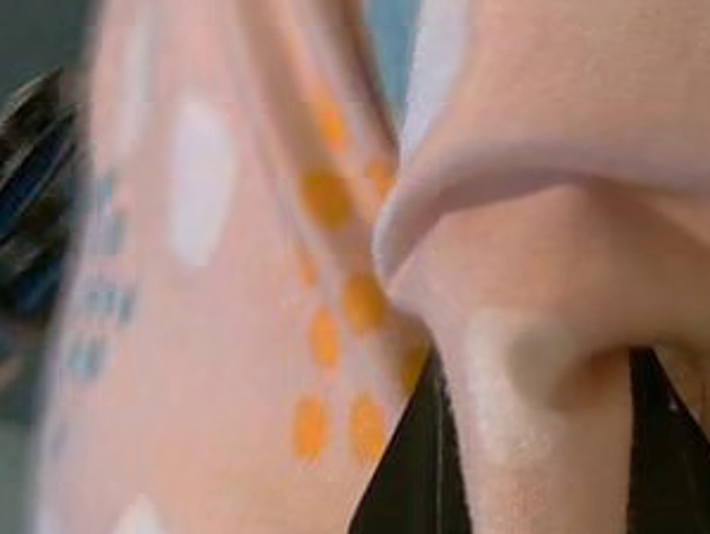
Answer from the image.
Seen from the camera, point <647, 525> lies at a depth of 70 mm.
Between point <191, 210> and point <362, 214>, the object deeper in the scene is point <191, 210>.
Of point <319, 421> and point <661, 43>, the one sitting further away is point <319, 421>.
